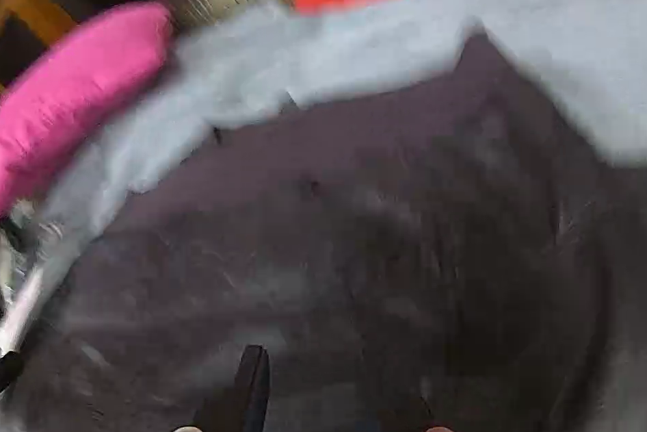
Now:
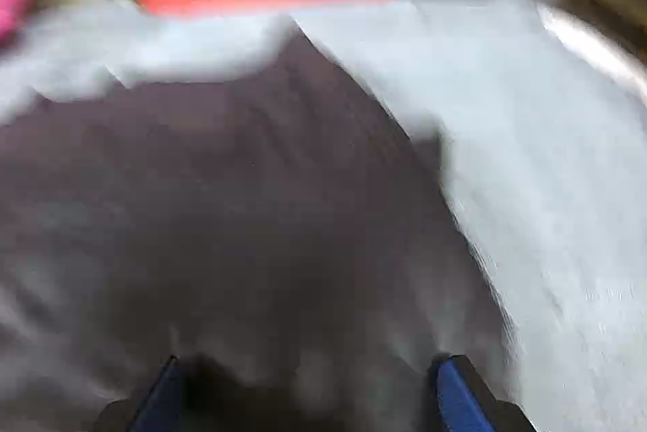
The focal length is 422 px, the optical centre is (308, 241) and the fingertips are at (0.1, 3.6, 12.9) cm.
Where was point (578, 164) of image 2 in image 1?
out of view
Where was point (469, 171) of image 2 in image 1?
out of view
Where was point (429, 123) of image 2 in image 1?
[634, 139]
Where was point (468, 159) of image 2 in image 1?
out of view
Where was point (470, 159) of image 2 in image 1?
out of view
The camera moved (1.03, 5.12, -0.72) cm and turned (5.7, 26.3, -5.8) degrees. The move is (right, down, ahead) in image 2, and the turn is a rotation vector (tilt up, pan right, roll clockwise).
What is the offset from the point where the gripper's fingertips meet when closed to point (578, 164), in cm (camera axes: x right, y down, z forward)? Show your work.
Match in image 1: out of view, so can't triangulate
Estimated depth ≈ 24.1 cm
Right of the camera ≈ 18.3 cm
Down from the camera ≈ -5.2 cm
Offset = (right, down, depth) - fingertips = (18.3, -5.2, 24.1) - (0.1, 3.6, 12.9) = (18.2, -8.8, 11.2) cm
Between the fingers? no
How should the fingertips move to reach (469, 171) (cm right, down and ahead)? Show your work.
Match in image 1: out of view, so can't triangulate
Estimated depth ≈ 23.5 cm
Right of the camera ≈ 9.5 cm
Down from the camera ≈ -4.2 cm
Offset = (right, down, depth) - fingertips = (9.5, -4.2, 23.5) - (0.1, 3.6, 12.9) = (9.4, -7.8, 10.6) cm
Between the fingers? no
